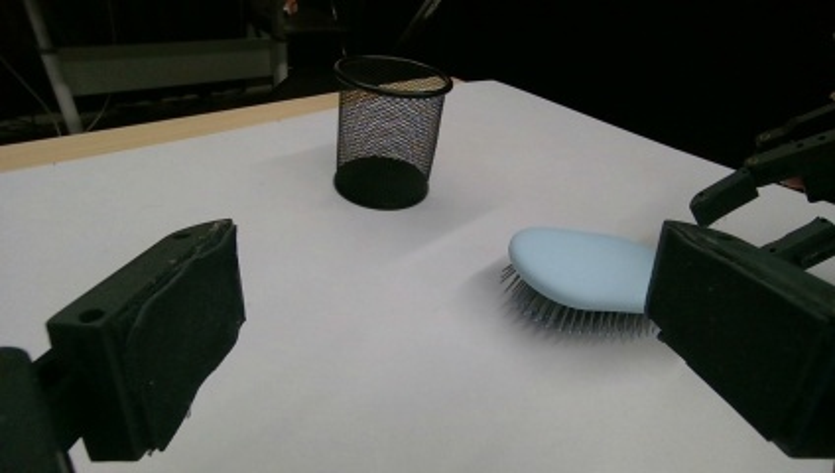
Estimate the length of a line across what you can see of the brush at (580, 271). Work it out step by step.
Real size ≈ 6.7 cm
Opposite edges: (576, 334), (583, 234)
Size in pixels = √((583 − 576)² + (334 − 234)²) = 100 px
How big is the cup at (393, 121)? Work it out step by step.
Real size ≈ 12.6 cm
Opposite edges: (393, 58), (393, 207)
Size in pixels = 207 − 58 = 149 px
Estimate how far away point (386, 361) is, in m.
0.23
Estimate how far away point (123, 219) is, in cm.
29.7
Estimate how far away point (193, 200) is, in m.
0.33
